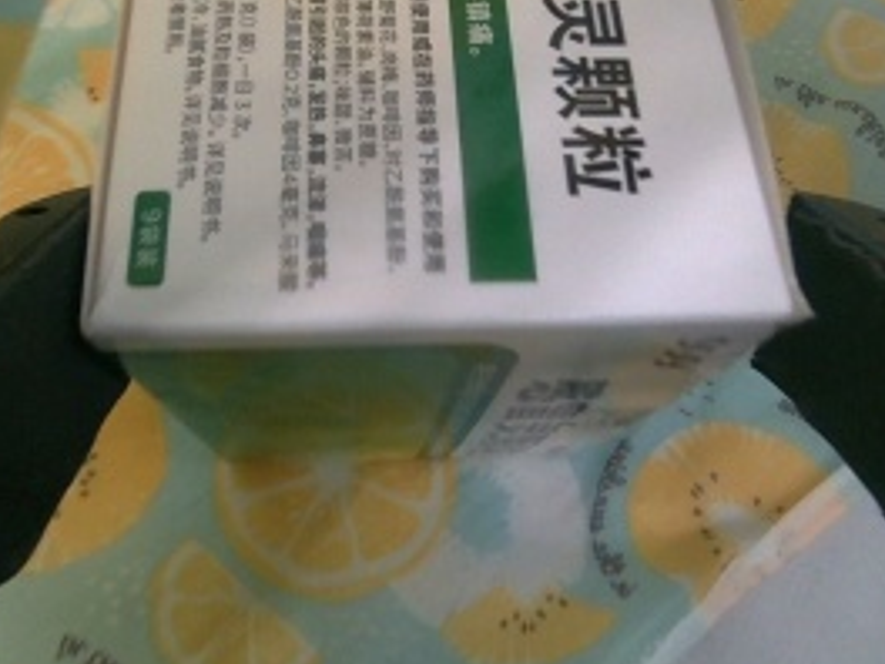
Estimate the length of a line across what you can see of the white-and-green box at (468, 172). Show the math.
Physical size ≈ 7.1 cm
Edge pixels: (105, 172), (769, 172)
Size in the image = 769 - 105 = 664 px
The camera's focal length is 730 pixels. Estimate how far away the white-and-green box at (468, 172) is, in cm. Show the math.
Distance from the camera = focal length · physical size / size in the image = 730 · 7.1 / 664 = 7.8 cm
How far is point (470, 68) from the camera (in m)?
0.081
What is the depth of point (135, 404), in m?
0.154
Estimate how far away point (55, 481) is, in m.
0.076
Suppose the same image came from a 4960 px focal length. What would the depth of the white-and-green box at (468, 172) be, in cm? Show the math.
Distance from the camera = focal length · physical size / size in the image = 4960 · 7.1 / 664 = 53.0 cm
